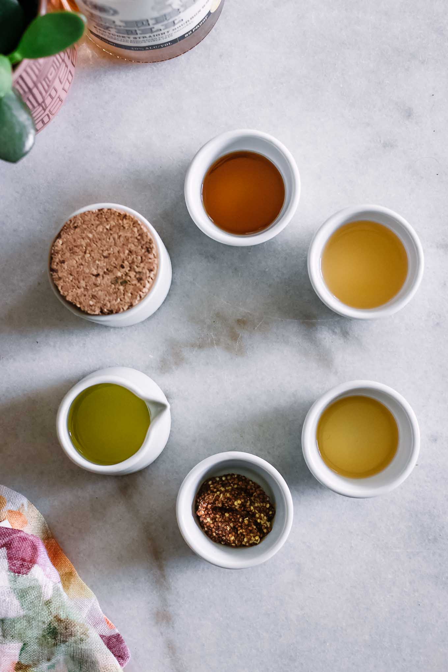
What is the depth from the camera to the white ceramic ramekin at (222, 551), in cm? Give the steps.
Edge pixels: (175, 509), (293, 509)
Actual span parallel to the image plane ≈ 6.8 cm
Span in pixels = 293 − 175 = 118 px
Focal length ≈ 1160 px
Distance = focal length × actual span / span in pixels = 1160 × 6.8 / 118 = 66.8 cm
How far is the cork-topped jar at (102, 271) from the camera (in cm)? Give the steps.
Edge pixels: (47, 264), (171, 264)
Actual span parallel to the image plane ≈ 7.2 cm
Span in pixels = 171 − 47 = 124 px
Distance = focal length × actual span / span in pixels = 1160 × 7.2 / 124 = 67.4 cm
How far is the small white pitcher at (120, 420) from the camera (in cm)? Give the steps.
Edge pixels: (56, 421), (171, 421)
Actual span parallel to the image plane ≈ 6.7 cm
Span in pixels = 171 − 56 = 115 px
Distance = focal length × actual span / span in pixels = 1160 × 6.7 / 115 = 67.6 cm
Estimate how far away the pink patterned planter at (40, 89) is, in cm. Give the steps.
Edge pixels: (74, 46), (37, 132)
Actual span parallel to the image plane ≈ 5.4 cm
Span in pixels = √((74 − 37)² + (132 − 46)²) = 94 px
Distance = focal length × actual span / span in pixels = 1160 × 5.4 / 94 = 66.6 cm
